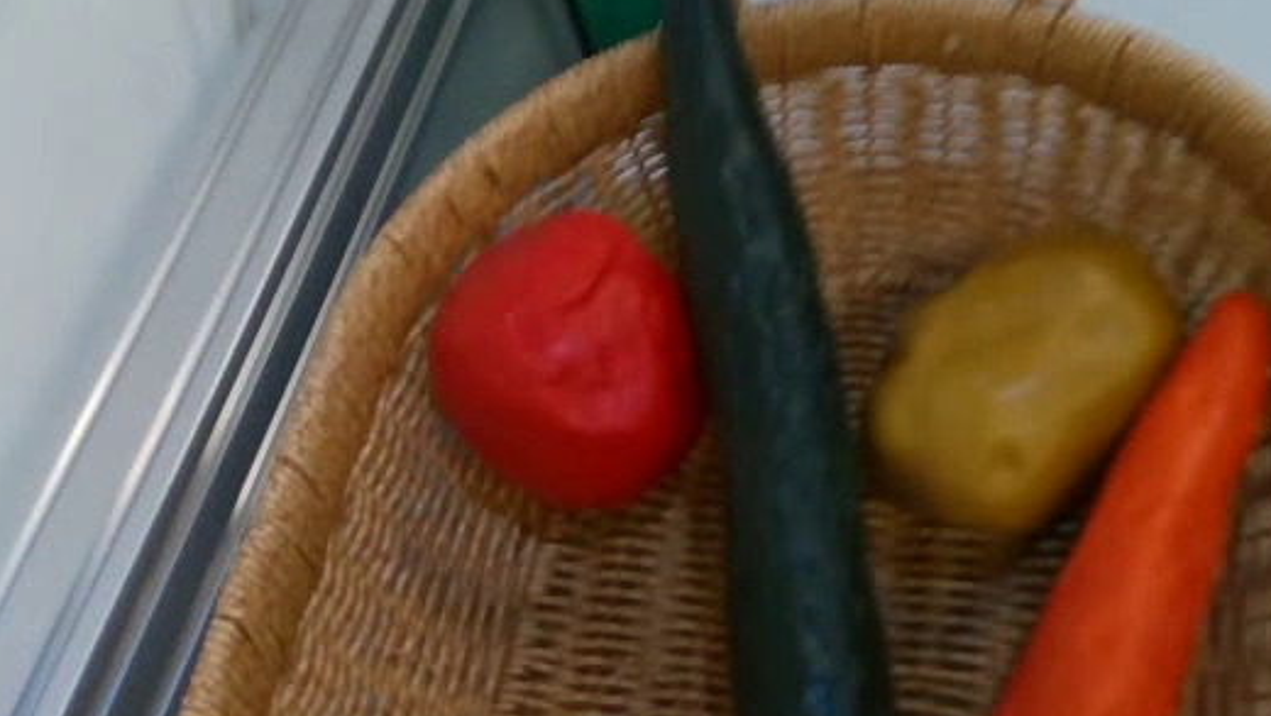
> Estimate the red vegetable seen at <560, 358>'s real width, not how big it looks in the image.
about 6.8 centimetres
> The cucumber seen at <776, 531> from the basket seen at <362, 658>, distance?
about 11.4 centimetres
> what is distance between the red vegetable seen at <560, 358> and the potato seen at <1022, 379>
about 11.2 centimetres
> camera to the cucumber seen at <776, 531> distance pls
about 33.7 centimetres
